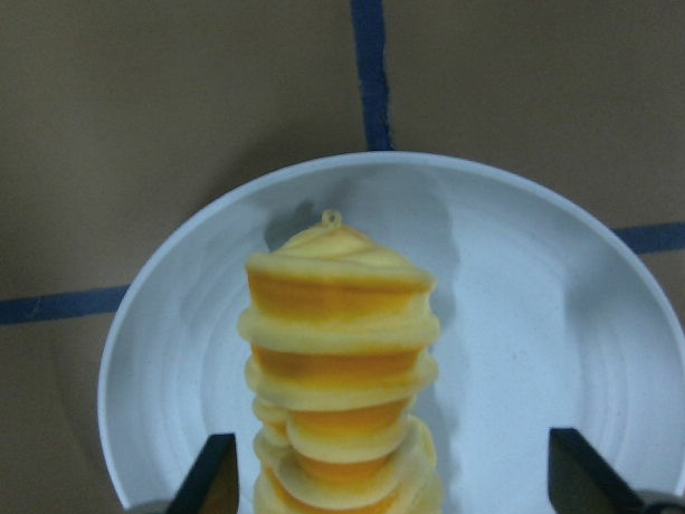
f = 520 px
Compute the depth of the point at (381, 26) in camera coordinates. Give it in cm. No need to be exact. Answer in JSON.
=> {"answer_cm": 16}
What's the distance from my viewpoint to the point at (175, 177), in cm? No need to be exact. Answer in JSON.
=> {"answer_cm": 18}
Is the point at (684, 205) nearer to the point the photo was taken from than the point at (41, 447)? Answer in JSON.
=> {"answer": true}
